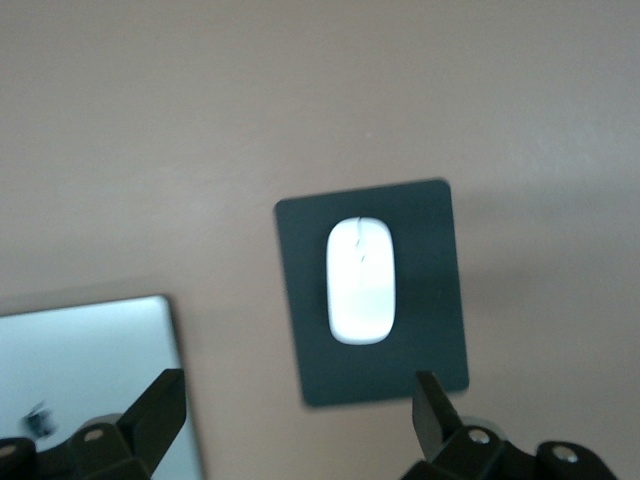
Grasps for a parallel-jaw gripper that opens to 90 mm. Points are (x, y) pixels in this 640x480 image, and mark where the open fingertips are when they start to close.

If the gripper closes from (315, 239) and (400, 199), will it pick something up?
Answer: No

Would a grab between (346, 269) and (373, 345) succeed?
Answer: No

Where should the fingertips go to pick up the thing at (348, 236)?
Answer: [[317, 281], [402, 278]]

